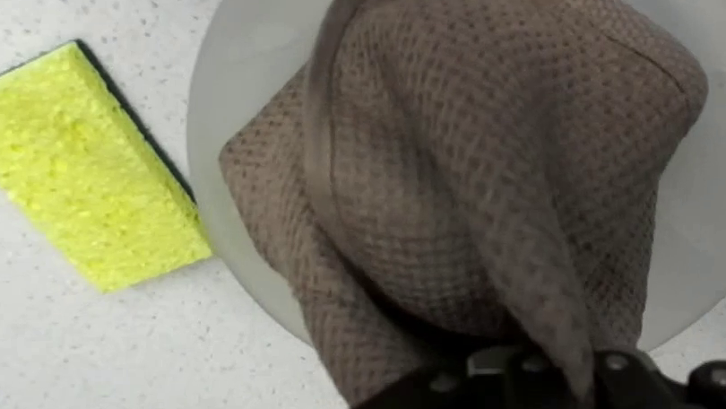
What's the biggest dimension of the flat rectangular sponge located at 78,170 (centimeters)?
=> close to 11.0 centimeters
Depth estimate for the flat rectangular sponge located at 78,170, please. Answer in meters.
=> It's 0.297 meters away.
